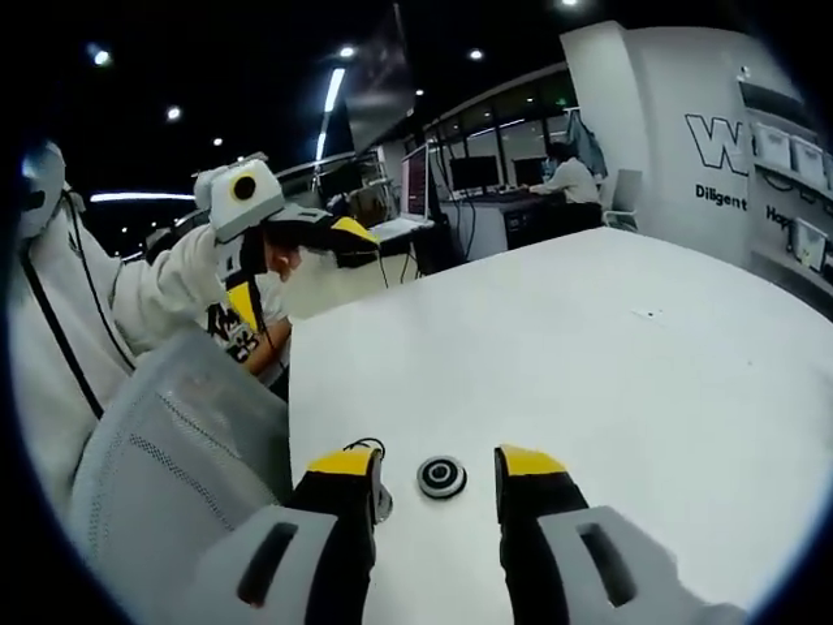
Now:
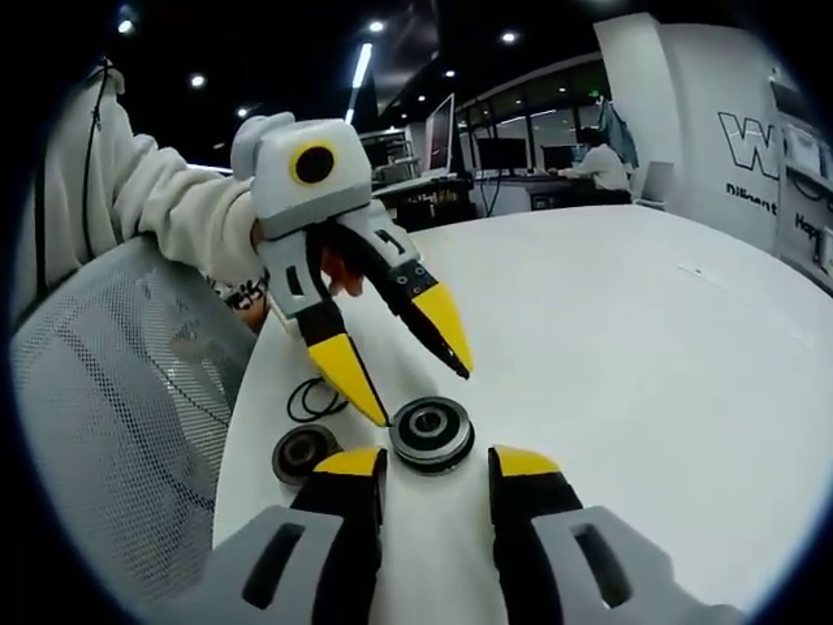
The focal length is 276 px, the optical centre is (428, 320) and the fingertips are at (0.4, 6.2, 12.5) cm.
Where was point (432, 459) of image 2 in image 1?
[442, 492]
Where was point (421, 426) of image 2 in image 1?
[435, 474]
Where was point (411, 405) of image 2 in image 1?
[428, 462]
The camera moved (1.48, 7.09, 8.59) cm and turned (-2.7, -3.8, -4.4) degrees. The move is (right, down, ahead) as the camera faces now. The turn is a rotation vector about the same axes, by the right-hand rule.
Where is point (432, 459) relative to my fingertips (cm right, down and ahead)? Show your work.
Same point in image 1: (442, 492)
Lens distortion: too large to triangulate
Estimated depth ≈ 11.6 cm
Right of the camera ≈ 0.2 cm
Down from the camera ≈ 6.4 cm
Offset = (right, down, depth) - fingertips = (0.2, 6.4, 11.6) - (0.4, 6.2, 12.5) = (-0.2, 0.2, -0.9) cm
If I closed now, would that point be between the fingertips? yes
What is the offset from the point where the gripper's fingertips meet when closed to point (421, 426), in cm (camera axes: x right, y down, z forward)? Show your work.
Same point in image 1: (435, 474)
Lens distortion: too large to triangulate
Estimated depth ≈ 13.1 cm
Right of the camera ≈ -0.4 cm
Down from the camera ≈ 5.3 cm
Offset = (right, down, depth) - fingertips = (-0.4, 5.3, 13.1) - (0.4, 6.2, 12.5) = (-0.8, -0.9, 0.6) cm
If I closed now, would that point be between the fingertips? maybe
